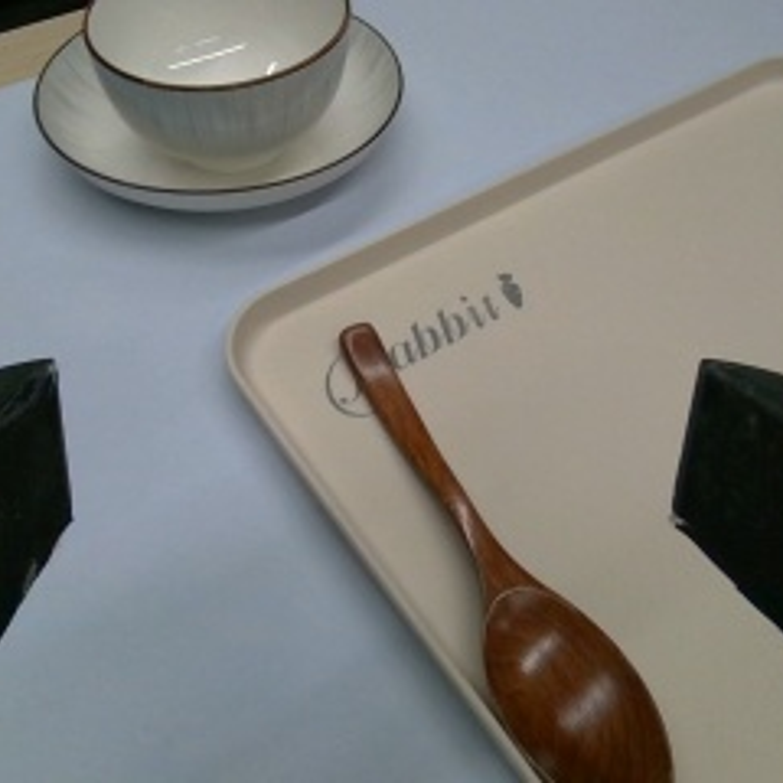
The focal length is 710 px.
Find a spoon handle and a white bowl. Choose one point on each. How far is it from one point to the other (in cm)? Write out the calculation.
Spoon handle: at (504, 575), depth ≈ 21.9 cm
White bowl: at (272, 44), depth ≈ 34.3 cm
Offset across the image ≈ 24.0 cm
Depth offset = 34.3 - 21.9 = 12.4 cm
Total distance = sqrt(offset across the image^2 + depth offset^2) = sqrt(24.0^2 + 12.4^2) = 27.0 cm
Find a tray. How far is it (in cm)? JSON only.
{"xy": [771, 233], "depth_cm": 32.5}
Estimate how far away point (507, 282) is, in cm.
30.5
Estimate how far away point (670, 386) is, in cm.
27.4
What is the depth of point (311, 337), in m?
0.286
